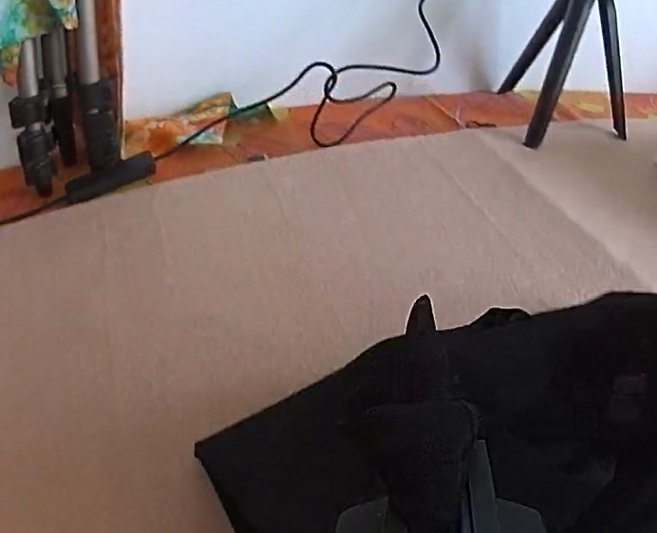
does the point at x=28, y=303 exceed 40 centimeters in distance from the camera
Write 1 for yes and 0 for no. 0
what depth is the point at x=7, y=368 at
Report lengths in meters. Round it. 0.25 meters.
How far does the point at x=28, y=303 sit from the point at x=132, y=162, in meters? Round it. 0.13 meters.
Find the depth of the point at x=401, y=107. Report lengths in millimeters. 488 millimeters.
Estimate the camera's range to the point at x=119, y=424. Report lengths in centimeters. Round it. 23 centimeters.
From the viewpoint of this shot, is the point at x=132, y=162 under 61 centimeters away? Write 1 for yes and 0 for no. 1
